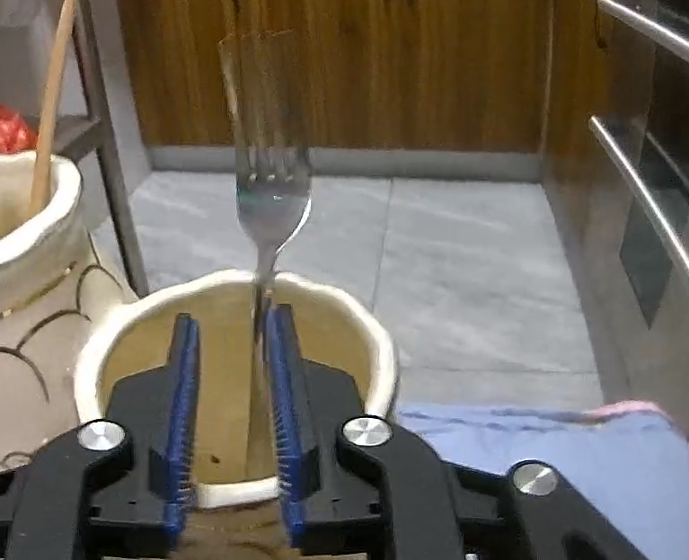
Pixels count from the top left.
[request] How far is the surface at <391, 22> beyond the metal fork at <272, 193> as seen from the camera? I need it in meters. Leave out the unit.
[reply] 1.154
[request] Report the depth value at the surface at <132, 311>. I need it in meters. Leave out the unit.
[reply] 0.147
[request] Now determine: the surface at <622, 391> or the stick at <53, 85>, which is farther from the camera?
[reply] surface at <622, 391>
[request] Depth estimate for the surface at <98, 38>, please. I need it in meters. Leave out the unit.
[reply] 1.307
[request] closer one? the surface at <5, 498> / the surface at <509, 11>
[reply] surface at <5, 498>
